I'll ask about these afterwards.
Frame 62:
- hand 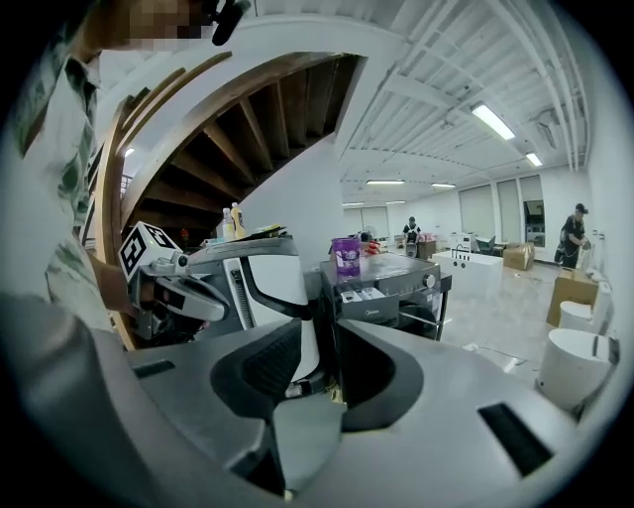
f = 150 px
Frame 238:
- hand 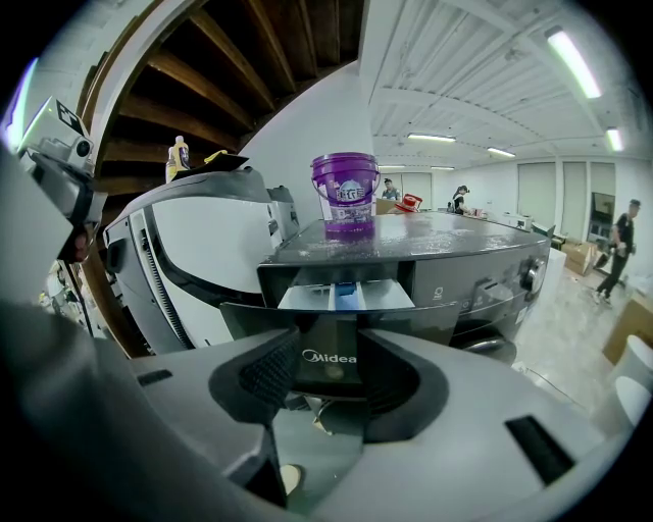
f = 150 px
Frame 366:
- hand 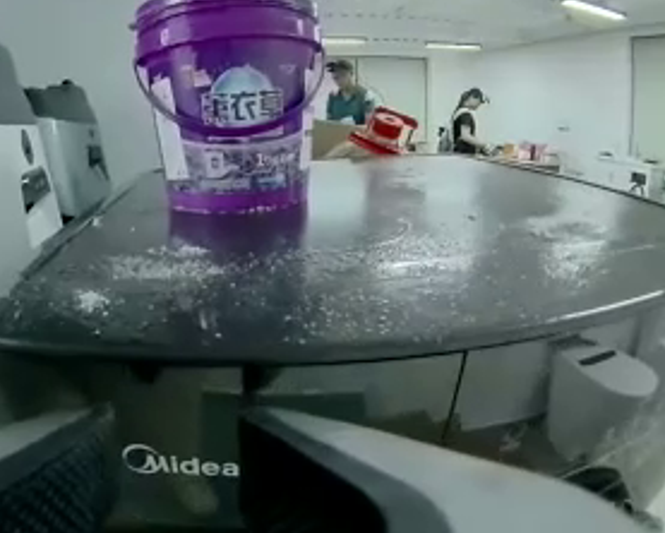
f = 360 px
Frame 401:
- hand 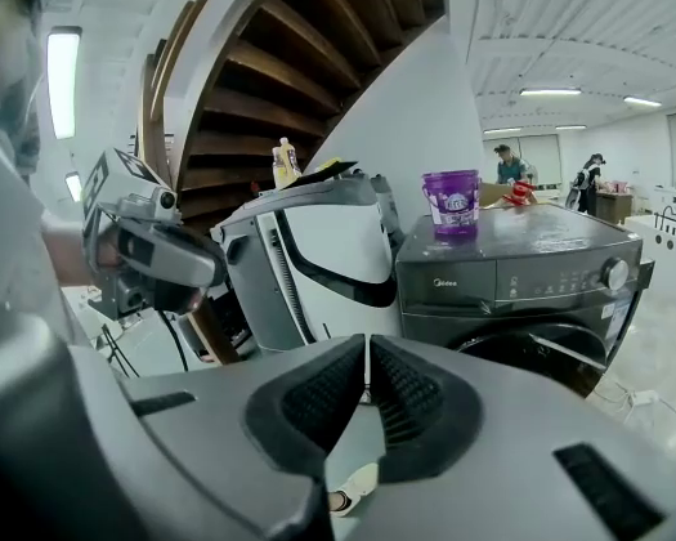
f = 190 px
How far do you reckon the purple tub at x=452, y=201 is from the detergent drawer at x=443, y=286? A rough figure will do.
Approximately 0.25 metres.

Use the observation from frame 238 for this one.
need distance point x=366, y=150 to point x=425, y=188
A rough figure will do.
Around 5.71 metres, point to point.

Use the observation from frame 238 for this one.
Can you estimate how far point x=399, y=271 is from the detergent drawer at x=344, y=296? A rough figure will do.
approx 0.08 metres

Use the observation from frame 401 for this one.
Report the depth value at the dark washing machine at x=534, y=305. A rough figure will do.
Roughly 0.28 metres.

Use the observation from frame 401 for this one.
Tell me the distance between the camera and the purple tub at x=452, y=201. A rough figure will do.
The camera is 0.45 metres from the purple tub at x=452, y=201.

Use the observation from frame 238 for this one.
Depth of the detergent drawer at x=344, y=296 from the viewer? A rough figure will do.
Approximately 0.20 metres.

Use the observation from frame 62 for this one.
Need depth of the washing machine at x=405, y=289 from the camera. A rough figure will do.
Close to 0.65 metres.

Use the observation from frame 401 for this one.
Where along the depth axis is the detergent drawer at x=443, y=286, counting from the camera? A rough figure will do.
Depth: 0.38 metres.

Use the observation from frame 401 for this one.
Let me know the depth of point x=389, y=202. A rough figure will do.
Point x=389, y=202 sits about 1.39 metres away.

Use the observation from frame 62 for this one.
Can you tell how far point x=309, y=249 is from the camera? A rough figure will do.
Somewhere near 2.11 metres.

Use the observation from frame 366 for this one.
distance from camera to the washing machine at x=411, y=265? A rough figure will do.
0.20 metres from the camera.

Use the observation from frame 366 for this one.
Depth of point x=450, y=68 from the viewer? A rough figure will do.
Close to 6.08 metres.

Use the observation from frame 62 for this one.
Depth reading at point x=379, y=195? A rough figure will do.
Point x=379, y=195 sits about 4.73 metres away.

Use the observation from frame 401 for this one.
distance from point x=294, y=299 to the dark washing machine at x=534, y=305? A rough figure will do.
Just about 0.72 metres.

